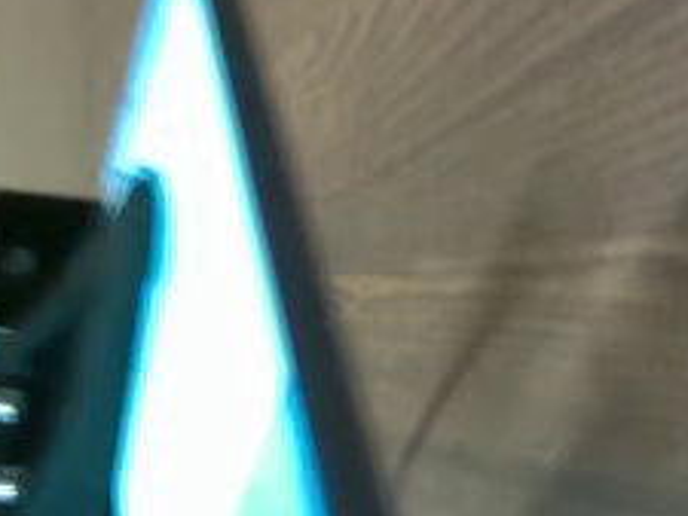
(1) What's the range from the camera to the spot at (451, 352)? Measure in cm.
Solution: 39.4 centimeters
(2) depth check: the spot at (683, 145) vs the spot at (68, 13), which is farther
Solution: the spot at (68, 13)
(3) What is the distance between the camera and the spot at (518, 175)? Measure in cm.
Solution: 36.3 centimeters
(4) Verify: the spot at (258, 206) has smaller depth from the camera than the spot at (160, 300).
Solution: yes
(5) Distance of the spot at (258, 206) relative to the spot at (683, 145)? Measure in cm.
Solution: 21.0 centimeters
